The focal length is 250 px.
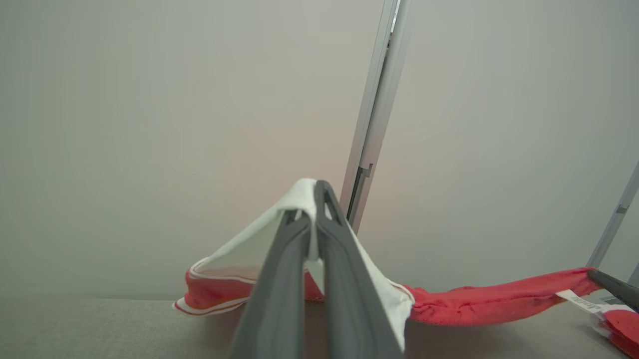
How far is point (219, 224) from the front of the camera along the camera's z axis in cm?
52.5

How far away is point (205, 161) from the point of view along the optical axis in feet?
1.592

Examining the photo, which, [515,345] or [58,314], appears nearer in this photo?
[58,314]

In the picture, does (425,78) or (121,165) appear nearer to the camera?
(121,165)

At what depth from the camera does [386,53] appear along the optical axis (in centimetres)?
52.1

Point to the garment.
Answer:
[494, 299]

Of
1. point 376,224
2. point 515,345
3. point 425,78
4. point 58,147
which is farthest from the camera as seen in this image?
point 376,224

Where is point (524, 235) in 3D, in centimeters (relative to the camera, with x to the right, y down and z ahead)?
(65.7, 21.7, 76.2)

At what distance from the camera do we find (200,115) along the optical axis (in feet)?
1.514

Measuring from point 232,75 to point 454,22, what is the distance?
486 mm

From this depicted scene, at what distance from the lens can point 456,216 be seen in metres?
0.680

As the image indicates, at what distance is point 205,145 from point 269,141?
0.125m

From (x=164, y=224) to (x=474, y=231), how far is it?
0.809 metres

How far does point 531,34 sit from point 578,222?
0.690 m

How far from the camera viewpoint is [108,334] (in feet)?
0.747

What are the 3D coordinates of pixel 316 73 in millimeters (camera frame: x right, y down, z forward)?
(-7, -191, 491)

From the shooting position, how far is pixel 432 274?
72.0 centimetres

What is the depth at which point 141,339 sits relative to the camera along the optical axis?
0.229 meters
